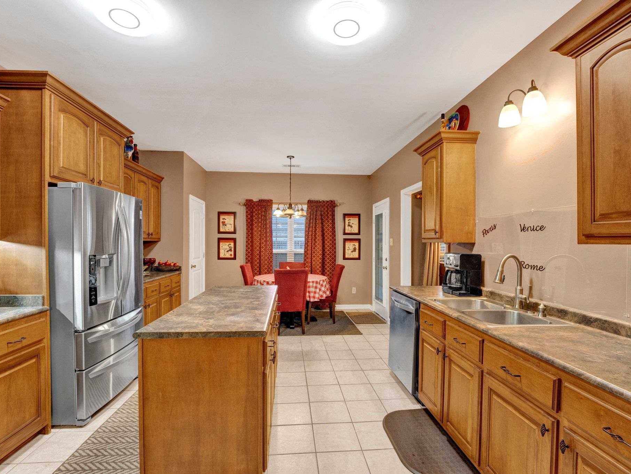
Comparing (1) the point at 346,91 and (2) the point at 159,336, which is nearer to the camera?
(2) the point at 159,336

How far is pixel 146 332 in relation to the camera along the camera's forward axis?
150cm

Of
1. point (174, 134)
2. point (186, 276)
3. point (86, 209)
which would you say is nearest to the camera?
point (86, 209)

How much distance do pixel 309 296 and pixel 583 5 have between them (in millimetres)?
3992

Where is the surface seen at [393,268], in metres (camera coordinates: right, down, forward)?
(1.18, 0.48, 4.99)

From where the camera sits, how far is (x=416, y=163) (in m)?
4.02

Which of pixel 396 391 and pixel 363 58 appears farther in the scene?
pixel 396 391

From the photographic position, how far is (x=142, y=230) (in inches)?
121

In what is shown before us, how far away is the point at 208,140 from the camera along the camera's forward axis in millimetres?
4191

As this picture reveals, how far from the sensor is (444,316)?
214cm

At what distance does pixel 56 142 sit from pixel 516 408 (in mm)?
2984

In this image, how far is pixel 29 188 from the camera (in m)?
2.05

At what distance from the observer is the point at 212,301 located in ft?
7.47

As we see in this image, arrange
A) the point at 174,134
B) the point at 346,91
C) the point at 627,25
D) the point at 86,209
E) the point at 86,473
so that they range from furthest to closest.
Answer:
the point at 174,134 > the point at 346,91 > the point at 86,209 > the point at 86,473 > the point at 627,25

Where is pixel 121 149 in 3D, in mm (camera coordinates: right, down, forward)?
(-1788, -803, 3004)

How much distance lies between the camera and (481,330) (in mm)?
1678

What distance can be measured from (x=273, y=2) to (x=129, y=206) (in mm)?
1943

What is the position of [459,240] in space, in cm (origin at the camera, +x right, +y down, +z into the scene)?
(122, 3, 279)

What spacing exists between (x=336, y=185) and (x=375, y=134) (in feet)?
7.76

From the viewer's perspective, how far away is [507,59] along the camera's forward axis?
2330mm

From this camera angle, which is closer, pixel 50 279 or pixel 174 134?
pixel 50 279

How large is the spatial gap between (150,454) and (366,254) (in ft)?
16.8

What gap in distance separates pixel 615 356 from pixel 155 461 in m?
1.99
